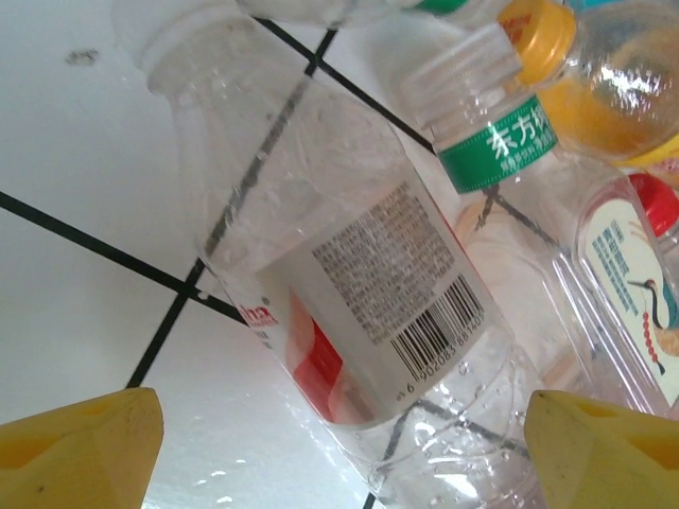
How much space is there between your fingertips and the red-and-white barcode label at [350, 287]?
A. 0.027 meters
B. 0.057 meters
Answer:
A.
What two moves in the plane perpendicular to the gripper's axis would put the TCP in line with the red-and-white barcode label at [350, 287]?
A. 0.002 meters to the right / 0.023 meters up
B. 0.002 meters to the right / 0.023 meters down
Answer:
A.
